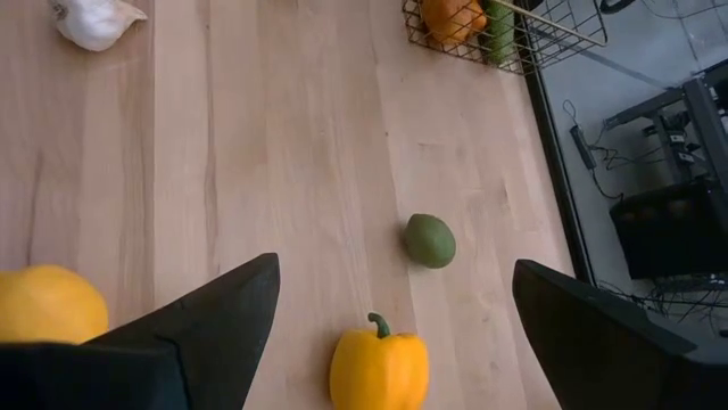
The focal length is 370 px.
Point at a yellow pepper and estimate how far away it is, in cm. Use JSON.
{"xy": [380, 369], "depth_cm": 27.5}
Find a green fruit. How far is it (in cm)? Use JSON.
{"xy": [428, 234], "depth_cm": 37.1}
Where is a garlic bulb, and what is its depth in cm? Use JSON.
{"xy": [92, 21], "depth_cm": 26.7}
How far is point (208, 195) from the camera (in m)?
0.311
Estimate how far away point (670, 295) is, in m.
2.275
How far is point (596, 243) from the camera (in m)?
2.108
